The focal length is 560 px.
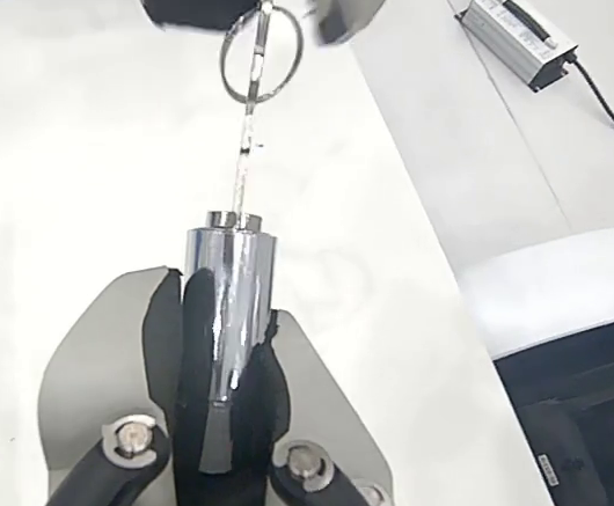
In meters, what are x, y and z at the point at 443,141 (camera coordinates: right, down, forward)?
(0.306, -0.250, 1.356)

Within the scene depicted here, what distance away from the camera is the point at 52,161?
0.423m

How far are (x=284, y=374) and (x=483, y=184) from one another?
1289 millimetres

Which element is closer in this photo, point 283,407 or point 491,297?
point 283,407

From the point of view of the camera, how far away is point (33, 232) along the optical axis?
0.391 m

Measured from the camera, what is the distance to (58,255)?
387mm

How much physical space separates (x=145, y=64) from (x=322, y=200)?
0.199m

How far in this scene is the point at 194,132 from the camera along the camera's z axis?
46.3 centimetres

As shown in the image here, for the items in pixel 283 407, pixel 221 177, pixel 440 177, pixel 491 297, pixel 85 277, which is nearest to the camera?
pixel 283 407

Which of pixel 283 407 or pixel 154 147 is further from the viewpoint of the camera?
pixel 154 147

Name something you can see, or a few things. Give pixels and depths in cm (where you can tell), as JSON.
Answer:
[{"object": "lock", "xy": [231, 280], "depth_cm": 10.7}, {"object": "key", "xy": [245, 154]}]

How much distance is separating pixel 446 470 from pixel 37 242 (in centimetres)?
32.9

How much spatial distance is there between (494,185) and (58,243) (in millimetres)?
1113

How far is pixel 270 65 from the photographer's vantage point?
514 millimetres

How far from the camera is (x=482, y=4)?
1504 mm

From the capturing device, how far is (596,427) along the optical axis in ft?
2.502

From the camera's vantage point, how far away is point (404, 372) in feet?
1.307

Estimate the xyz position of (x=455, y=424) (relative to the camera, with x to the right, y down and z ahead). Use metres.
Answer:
(0.103, 0.118, 0.387)
